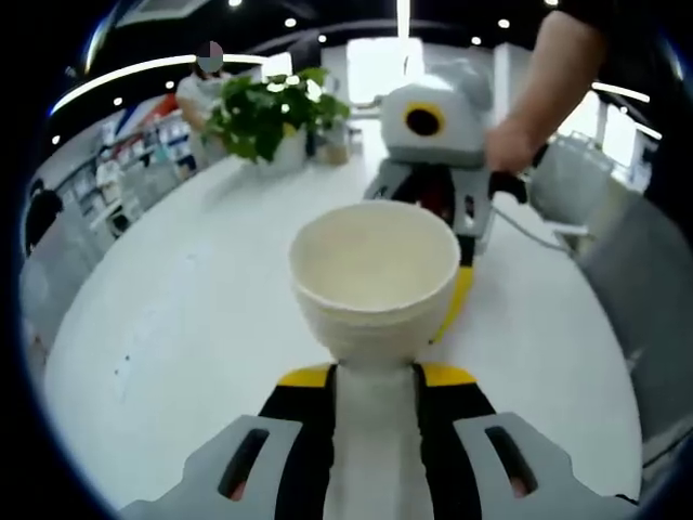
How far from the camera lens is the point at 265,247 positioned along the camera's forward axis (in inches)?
11.65

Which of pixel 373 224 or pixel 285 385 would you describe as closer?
pixel 285 385

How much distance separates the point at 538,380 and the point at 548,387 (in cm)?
1.3

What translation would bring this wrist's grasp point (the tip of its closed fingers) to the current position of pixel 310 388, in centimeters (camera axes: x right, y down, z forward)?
(-2.2, 0.0, -4.1)

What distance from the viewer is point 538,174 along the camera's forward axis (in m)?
0.914

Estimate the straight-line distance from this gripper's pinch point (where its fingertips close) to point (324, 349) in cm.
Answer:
6.9

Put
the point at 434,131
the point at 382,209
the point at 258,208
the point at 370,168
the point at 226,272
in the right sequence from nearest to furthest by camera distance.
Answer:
the point at 382,209, the point at 434,131, the point at 226,272, the point at 258,208, the point at 370,168

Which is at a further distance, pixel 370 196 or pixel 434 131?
pixel 370 196

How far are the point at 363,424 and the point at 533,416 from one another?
133mm

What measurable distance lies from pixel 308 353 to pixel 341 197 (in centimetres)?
29.4

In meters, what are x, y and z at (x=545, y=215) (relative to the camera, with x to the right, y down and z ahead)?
(0.927, -0.273, 0.943)

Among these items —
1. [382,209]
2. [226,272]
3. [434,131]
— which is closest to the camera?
[382,209]

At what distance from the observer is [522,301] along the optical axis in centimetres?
20.3

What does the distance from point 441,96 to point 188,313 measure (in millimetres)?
322

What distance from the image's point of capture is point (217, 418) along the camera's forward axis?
12.5cm

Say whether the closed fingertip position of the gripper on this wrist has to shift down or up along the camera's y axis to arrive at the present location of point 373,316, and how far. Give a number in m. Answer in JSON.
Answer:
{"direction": "up", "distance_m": 0.035}

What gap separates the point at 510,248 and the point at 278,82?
58.2 cm

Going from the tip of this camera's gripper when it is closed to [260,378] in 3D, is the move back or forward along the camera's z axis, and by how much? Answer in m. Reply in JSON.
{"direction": "forward", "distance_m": 0.034}

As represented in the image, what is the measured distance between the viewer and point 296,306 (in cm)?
21.7

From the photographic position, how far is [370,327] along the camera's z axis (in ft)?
0.242

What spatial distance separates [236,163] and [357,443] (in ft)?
3.442

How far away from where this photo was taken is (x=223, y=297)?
8.96 inches

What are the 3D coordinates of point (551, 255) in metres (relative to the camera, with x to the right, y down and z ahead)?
(0.261, -0.017, 0.257)

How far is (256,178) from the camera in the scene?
1.828 ft

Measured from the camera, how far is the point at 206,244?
31.8 centimetres

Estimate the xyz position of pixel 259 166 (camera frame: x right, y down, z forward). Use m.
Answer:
(-0.304, -0.275, 0.537)

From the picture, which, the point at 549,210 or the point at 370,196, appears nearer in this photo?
the point at 370,196
